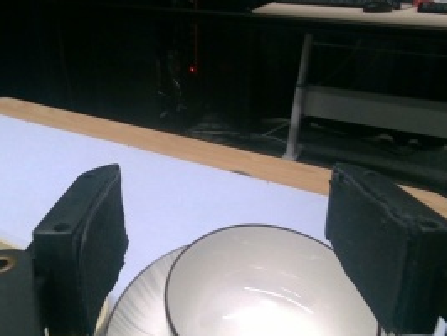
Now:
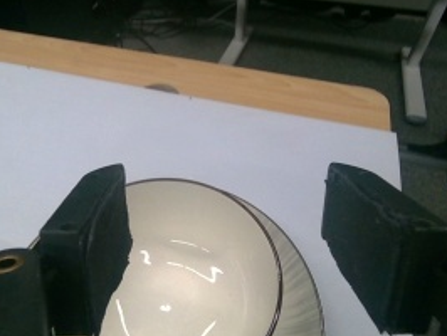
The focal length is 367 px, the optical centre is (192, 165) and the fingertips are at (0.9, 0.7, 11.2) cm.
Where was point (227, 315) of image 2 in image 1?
out of view
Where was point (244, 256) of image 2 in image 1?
[334, 300]
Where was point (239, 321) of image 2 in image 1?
out of view
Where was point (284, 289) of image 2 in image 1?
out of view
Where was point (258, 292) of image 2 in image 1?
out of view
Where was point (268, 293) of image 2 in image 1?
out of view
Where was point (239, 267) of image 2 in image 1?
[330, 311]
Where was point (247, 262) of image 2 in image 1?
[338, 306]
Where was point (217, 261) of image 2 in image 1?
[308, 305]
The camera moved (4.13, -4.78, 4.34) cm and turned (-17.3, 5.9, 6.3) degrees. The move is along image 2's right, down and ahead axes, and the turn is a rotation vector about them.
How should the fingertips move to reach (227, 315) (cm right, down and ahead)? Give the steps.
In image 1: out of view, so can't triangulate
Estimated depth ≈ 21.1 cm
Right of the camera = (x - centre x) * depth / focal length = (227 - 192) * 21.1 / 367 = 2.0 cm
Down from the camera = (y - centre y) * depth / focal length = (315 - 165) * 21.1 / 367 = 8.6 cm
Offset = (right, down, depth) - fingertips = (2.0, 8.6, 21.1) - (0.9, 0.7, 11.2) = (1.1, 7.9, 9.9) cm
Between the fingers? no
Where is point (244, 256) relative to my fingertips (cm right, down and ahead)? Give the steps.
In image 1: (334, 300)
Lens distortion: small
Corrected for the turn = (334, 300) rotated by (17.3, -5.9, -6.3) degrees = (292, 169)
Shift in y = 169 - 256 = -87 px
Pixels from centre = 169 - 165 = 4 px
Depth = (focal length * move down - pixels from centre * move ahead) / shift = (367 * (-4.78) - 4 * 4.34) / (-87) = (-1754.26 - 17.36) / (-87) = -1771.62 / (-87) = 20.4 cm
Right of the camera = (x - centre x) * depth / focal length = (244 - 192) * 20.4 / 367 = 2.9 cm
Down from the camera = (y - centre y) * depth / focal length = (256 - 165) * 20.4 / 367 = 5.1 cm
Offset = (right, down, depth) - fingertips = (2.9, 5.1, 20.4) - (0.9, 0.7, 11.2) = (2.0, 4.4, 9.2) cm
Between the fingers? no
